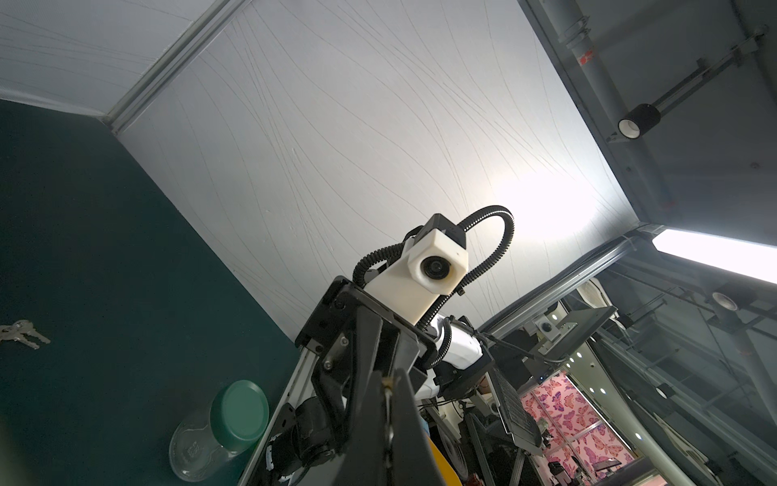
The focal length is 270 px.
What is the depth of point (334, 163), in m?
0.71
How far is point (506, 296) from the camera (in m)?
0.77
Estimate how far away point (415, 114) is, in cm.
68.8
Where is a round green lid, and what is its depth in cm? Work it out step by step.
Pixel: (238, 407)
Edges: (218, 393), (260, 436)
Span in the image = √((260 − 218)² + (436 − 393)²) = 60 px
True span ≈ 8.2 cm
Depth = focal length × true span / span in the image = 270 × 8.2 / 60 = 36.9 cm
